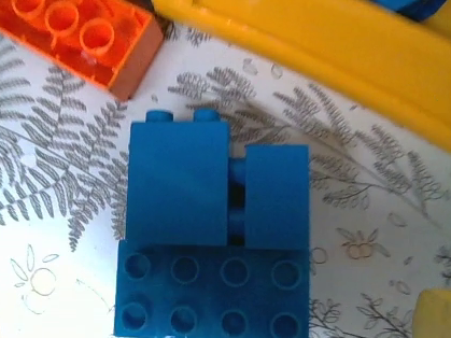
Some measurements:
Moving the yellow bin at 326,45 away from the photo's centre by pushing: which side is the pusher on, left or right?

Left

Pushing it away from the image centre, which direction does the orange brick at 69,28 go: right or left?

Left

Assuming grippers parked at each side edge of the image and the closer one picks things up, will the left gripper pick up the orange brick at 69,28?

Yes

